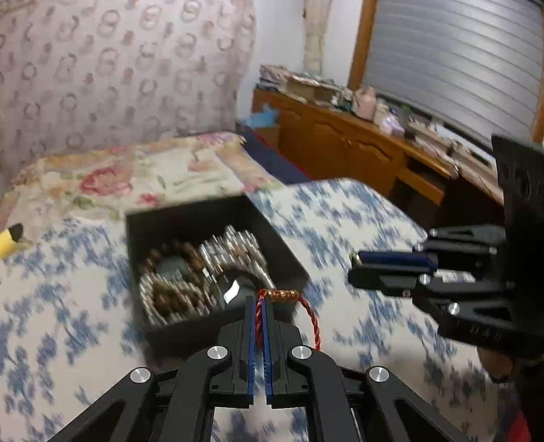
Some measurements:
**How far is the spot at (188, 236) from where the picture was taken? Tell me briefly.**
Close to 0.254 metres.

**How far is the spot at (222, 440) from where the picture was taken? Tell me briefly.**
Close to 0.119 metres.

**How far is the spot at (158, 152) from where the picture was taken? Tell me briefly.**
Close to 1.147 metres.

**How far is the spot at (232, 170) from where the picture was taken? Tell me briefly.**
Close to 1.081 metres.

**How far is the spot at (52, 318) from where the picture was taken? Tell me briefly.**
Close to 0.153 metres.

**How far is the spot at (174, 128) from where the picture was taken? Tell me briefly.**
Close to 1.902 metres.

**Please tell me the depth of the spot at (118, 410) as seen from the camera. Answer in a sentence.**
The camera is 0.045 metres from the spot at (118, 410).

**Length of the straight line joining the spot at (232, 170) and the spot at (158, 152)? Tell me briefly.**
Roughly 0.428 metres in a straight line.

